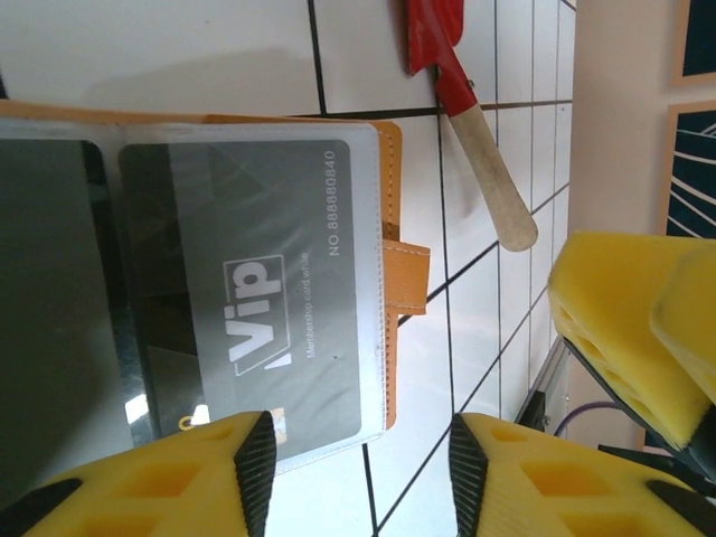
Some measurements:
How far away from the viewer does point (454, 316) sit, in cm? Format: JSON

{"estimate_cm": 28.5}

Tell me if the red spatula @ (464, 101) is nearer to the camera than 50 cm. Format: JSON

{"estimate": true}

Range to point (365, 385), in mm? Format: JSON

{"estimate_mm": 134}

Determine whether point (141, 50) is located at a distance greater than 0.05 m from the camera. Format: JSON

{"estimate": true}

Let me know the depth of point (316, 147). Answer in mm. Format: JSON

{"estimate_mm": 111}

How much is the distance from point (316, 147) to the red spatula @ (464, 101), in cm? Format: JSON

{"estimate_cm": 14.5}

